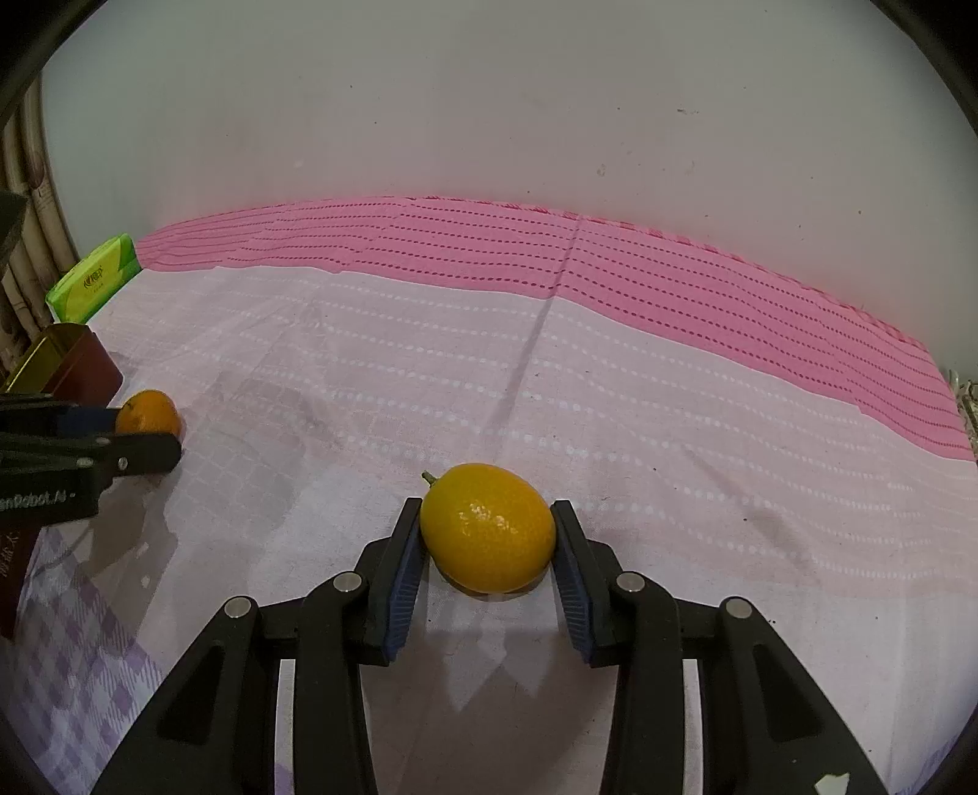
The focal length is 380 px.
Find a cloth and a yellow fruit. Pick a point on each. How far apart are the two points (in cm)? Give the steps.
Cloth: at (755, 440), depth: about 14.5 cm
Yellow fruit: at (487, 525), depth: about 9.5 cm
Difference in the image plane: about 12.8 cm
Depth difference = 14.5 - 9.5 = 5.0 cm
Total distance = sqrt(difference in the image plane^2 + depth difference^2) = sqrt(12.8^2 + 5.0^2) = 13.7 cm
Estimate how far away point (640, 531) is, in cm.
11.9
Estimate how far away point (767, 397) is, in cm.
16.3
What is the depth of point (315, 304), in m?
0.21
